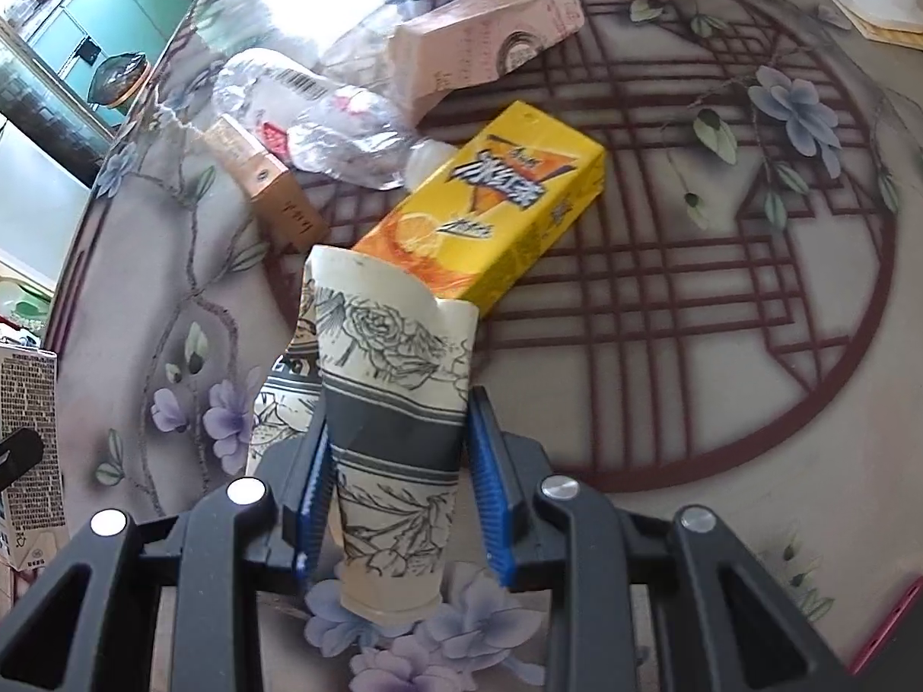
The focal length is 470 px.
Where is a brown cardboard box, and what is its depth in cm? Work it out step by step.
Pixel: (282, 205)
Endpoints: (248, 195), (287, 168)
Apparent span = sqrt((287 - 248)^2 + (195 - 168)^2) = 47 px
True span ≈ 2.4 cm
Depth = focal length * true span / apparent span = 470 * 2.4 / 47 = 24.0 cm
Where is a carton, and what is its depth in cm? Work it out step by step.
Pixel: (514, 188)
Endpoints: (444, 165), (539, 256)
Apparent span = sqrt((539 - 444)^2 + (256 - 165)^2) = 132 px
True span ≈ 6.2 cm
Depth = focal length * true span / apparent span = 470 * 6.2 / 132 = 22.1 cm
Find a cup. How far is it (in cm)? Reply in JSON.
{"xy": [392, 346], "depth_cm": 10.7}
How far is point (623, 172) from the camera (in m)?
0.23
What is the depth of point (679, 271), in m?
0.20
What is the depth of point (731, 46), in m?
0.24
